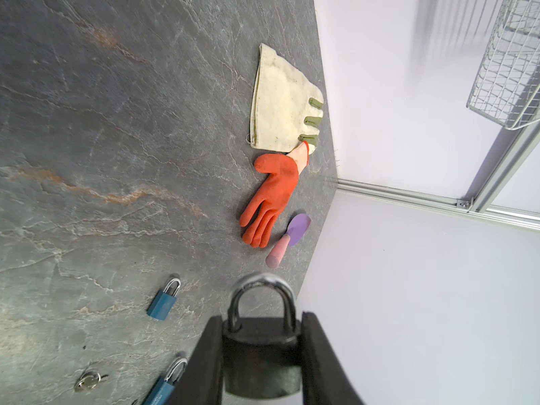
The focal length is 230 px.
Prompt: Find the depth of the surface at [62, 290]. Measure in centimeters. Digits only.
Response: 16.6

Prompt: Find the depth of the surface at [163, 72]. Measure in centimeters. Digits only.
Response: 19.9

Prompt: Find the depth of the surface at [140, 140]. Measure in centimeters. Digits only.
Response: 19.4

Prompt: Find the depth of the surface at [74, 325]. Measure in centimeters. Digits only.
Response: 17.9

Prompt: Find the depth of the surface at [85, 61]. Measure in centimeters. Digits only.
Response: 15.0

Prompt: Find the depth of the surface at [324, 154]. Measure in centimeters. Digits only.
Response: 62.9

